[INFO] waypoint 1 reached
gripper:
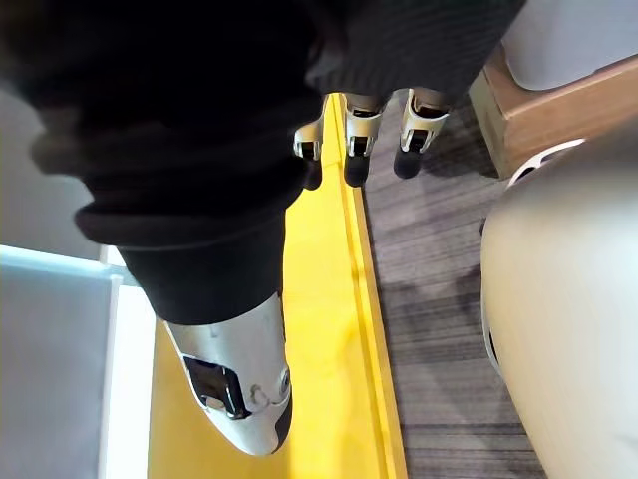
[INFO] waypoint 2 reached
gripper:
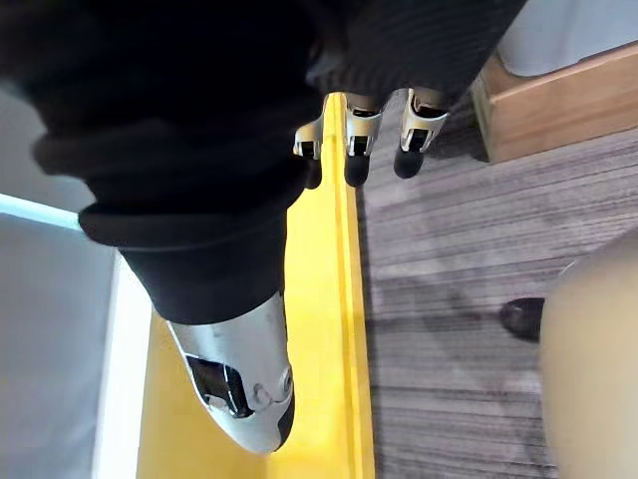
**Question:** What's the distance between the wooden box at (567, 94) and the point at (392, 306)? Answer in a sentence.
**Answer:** The wooden box at (567, 94) and the point at (392, 306) sit about 42.3 centimeters from each other.

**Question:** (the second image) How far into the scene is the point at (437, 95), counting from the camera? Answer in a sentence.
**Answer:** Along the camera's viewing axis, the point at (437, 95) is 9.5 centimeters out.

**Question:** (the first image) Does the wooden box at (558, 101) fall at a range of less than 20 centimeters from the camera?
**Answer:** no

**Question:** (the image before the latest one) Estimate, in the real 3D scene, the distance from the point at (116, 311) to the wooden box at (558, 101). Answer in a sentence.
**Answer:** Measured in 3D, the distance from the point at (116, 311) to the wooden box at (558, 101) is 109.8 centimeters.

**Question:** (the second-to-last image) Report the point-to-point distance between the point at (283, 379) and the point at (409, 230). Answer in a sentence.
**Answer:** The distance from the point at (283, 379) to the point at (409, 230) is 58.7 centimeters.

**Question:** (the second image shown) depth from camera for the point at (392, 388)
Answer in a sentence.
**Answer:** The point at (392, 388) appears at a camera distance of 57.4 centimeters.

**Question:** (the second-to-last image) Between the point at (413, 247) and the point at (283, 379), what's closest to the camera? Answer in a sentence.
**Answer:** From the camera's viewpoint, the closer of the point at (413, 247) and the point at (283, 379) is the point at (283, 379).

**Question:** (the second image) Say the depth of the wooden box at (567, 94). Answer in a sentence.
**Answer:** The wooden box at (567, 94) has a depth from the camera of 41.3 centimeters.

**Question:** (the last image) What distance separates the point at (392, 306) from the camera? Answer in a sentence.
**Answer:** The distance from the camera to the point at (392, 306) is 60.9 centimeters.

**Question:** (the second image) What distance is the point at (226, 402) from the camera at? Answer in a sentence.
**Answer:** The depth of the point at (226, 402) is 7.2 centimeters.

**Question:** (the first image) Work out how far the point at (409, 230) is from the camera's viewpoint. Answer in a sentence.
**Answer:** The distance from the camera to the point at (409, 230) is 61.8 centimeters.

